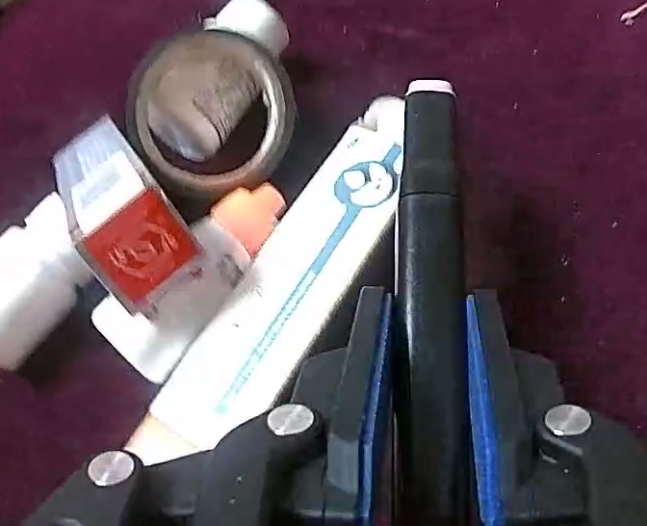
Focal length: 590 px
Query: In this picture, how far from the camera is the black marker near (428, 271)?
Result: 4.7 in
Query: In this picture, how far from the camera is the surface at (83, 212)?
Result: 5.6 in
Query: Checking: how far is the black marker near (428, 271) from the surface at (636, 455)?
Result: 2.4 in
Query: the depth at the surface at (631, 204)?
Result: 6.5 in
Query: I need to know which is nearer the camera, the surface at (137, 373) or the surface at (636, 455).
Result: the surface at (636, 455)
